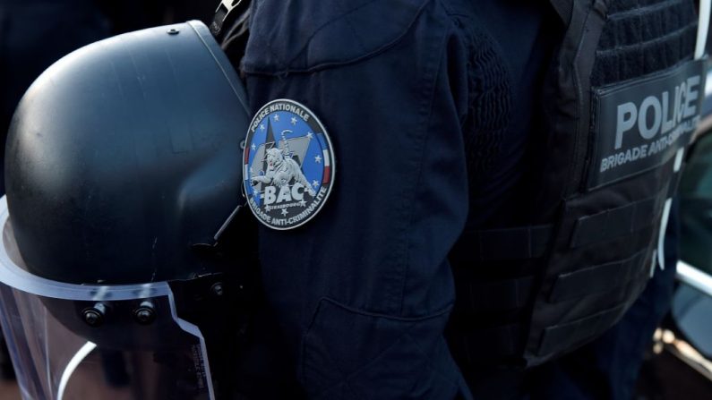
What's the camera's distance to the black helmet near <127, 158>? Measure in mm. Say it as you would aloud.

Nine hundred forty-eight millimetres

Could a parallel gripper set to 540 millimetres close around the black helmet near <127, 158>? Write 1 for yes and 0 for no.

1

